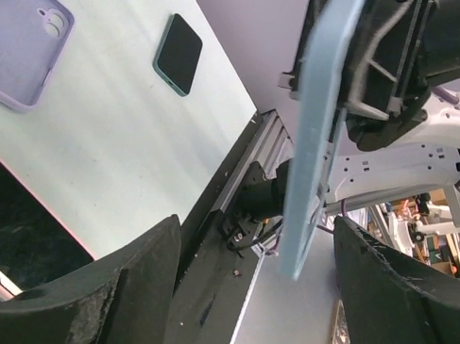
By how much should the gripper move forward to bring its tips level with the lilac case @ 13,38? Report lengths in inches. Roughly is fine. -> Around 10 in
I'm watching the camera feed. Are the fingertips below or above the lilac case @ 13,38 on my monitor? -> Below
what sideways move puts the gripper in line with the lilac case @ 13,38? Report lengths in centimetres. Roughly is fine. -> Left 24 cm
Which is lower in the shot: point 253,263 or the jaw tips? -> Point 253,263
